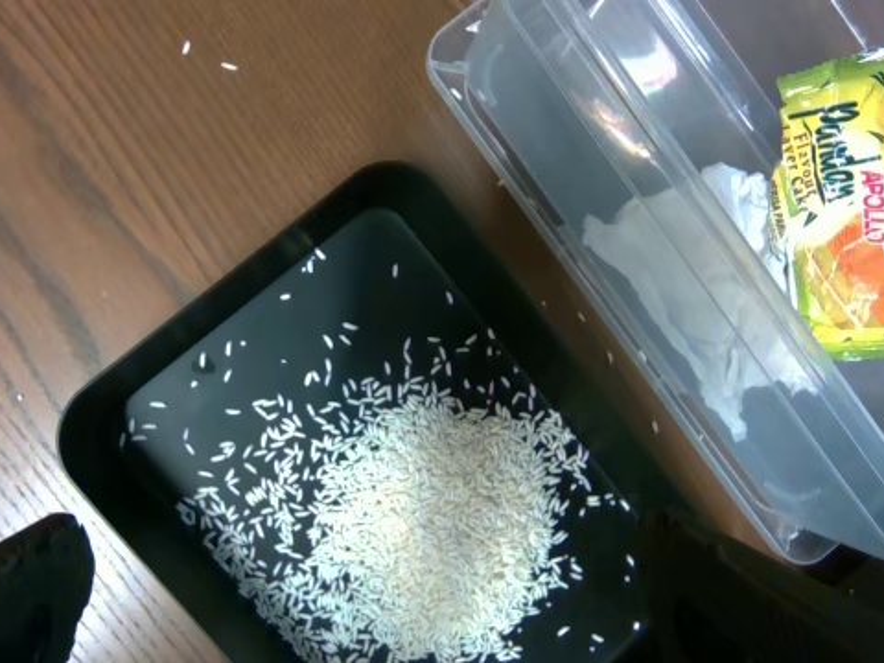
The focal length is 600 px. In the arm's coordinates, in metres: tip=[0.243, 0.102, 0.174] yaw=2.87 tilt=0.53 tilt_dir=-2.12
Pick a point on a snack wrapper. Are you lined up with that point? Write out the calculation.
Snack wrapper: pixel (851, 181)
Spot straight below the gripper: (292, 425)
Gap right in the picture: about 0.233 m
Gap up in the picture: about 0.109 m
Picture right, in the arm's axes = (cos(yaw), sin(yaw)) = (cos(2.87), sin(2.87)) = (-0.963, 0.268)
Picture up, in the arm's axes = (-sin(yaw), cos(yaw)) = (-0.268, -0.963)
Move = gap right * picture right + gap up * picture up = 0.233 * (-0.963, 0.268) + 0.109 * (-0.268, -0.963) = (-0.254, -0.043) m
Target = tip + move = (0.243, 0.102) + (-0.254, -0.043) = (-0.011, 0.059) m
Distance to move = sqrt((-0.254)^2 + (-0.043)^2) = 0.258 m
Lined up (within 0.02 m)? 0.258 >= 0.02, so no
